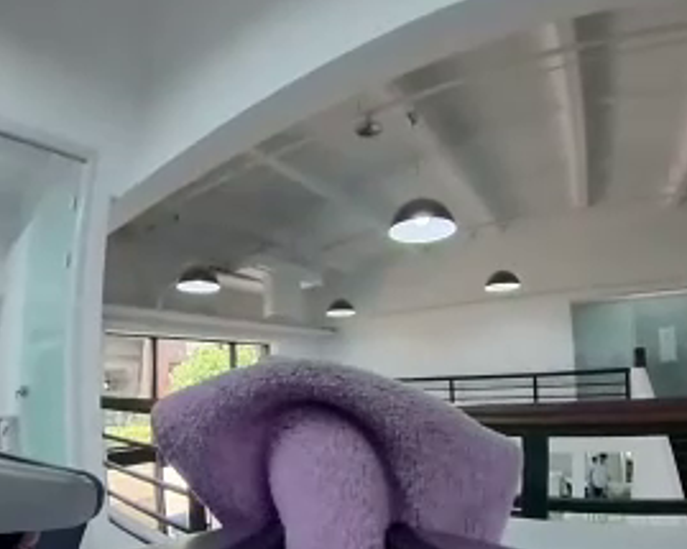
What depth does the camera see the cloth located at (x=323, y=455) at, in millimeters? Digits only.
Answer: 99
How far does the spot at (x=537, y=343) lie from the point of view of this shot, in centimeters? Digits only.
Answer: 589.8
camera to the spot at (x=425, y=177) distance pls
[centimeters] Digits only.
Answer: 497.8
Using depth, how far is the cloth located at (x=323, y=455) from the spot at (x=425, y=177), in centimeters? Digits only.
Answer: 516.6
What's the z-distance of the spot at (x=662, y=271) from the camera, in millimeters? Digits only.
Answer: 5028
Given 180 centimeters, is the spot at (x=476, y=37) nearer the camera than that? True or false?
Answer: true
